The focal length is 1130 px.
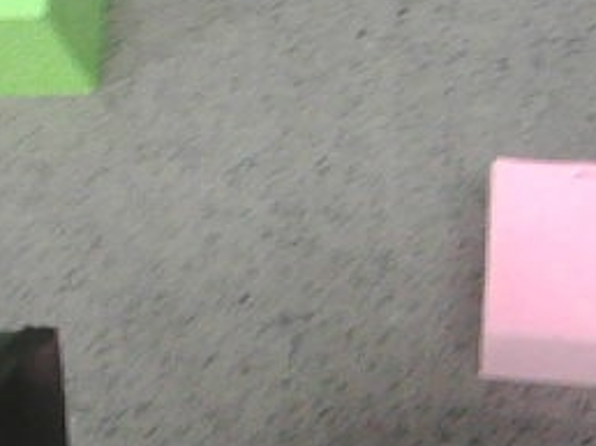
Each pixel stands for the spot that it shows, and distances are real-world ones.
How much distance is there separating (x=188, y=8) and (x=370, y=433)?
189 millimetres

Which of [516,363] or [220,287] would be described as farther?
[220,287]

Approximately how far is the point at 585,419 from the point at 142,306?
0.534 ft

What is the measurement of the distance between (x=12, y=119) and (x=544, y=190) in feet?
0.715

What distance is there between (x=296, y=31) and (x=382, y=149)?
6.4 centimetres

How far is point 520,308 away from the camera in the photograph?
1.122 ft

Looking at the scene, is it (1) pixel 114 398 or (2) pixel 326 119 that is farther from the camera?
(2) pixel 326 119

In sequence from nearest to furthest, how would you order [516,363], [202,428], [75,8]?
1. [516,363]
2. [202,428]
3. [75,8]

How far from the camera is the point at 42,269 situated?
43.4cm

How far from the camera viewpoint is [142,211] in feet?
1.434

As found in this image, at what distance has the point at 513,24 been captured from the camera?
44.5 centimetres

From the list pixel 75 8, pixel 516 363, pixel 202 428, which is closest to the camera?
pixel 516 363

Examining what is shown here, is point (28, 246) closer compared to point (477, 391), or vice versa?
point (477, 391)

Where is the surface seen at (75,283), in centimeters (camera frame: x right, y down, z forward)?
(-8.1, 2.1, 43.0)

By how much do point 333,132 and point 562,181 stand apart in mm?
111

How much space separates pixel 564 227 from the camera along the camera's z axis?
34.9 centimetres

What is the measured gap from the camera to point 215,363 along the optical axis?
0.411 m

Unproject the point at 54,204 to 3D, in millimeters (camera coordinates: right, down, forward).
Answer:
(-91, -8, 443)

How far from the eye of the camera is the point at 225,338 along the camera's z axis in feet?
1.359

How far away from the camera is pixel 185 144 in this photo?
0.445 meters

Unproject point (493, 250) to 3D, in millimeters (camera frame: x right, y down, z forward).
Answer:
(61, 9, 350)

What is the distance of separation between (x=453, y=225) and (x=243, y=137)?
0.293 ft

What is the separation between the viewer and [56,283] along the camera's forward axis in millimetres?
431
